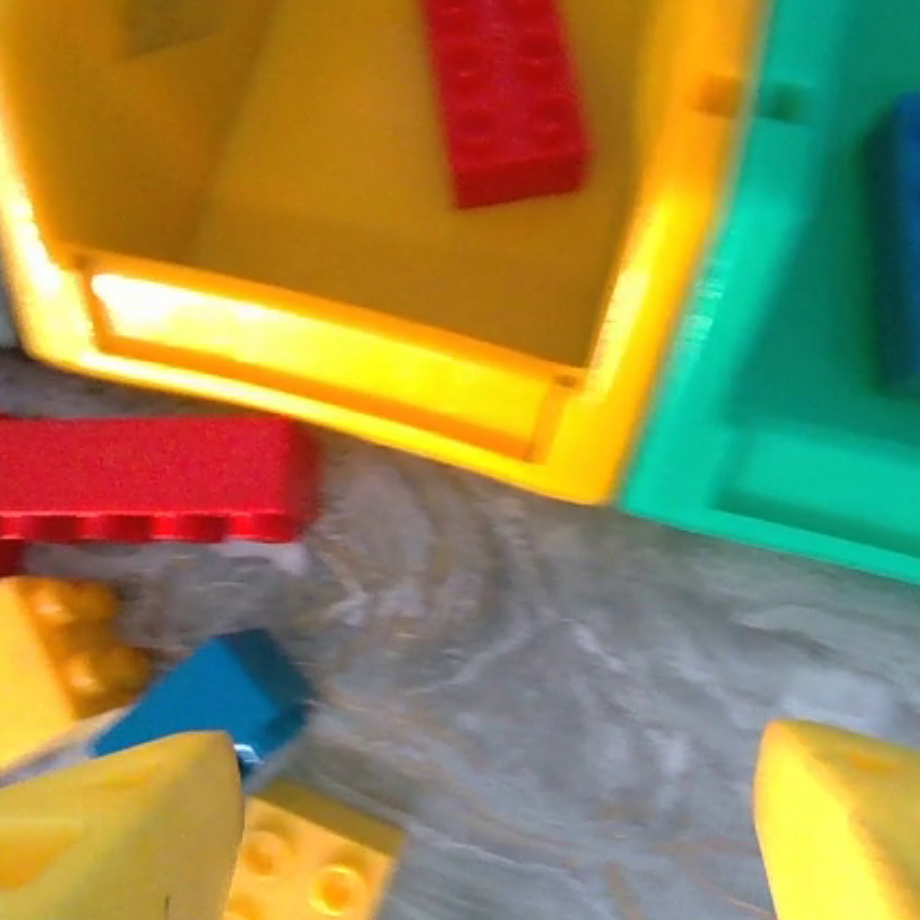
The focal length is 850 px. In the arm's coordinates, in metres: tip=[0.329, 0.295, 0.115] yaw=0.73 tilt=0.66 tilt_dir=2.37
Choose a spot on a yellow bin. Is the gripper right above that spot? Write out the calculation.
Yellow bin: pixel (336, 340)
Where the gripper would land: (521, 701)
Error right in the image ≈ -0.031 m
Error up in the image ≈ 0.068 m
Image right, in the arm's axes = (cos(yaw), sin(yaw)) = (cos(0.73), sin(0.73)) = (0.745, 0.667)
Image up, in the arm's axes = (-sin(yaw), cos(yaw)) = (-0.667, 0.745)
Move = error right × image right + error up × image up = -0.031 × (0.745, 0.667) + 0.068 × (-0.667, 0.745) = (-0.068, 0.030) m
New position = tip + move = (0.329, 0.295) + (-0.068, 0.030) = (0.261, 0.325) m
Distance to move = √((-0.068)² + 0.030²) = 0.074 m
Lined up (within 0.02 m)? 0.074 ≥ 0.02, so no
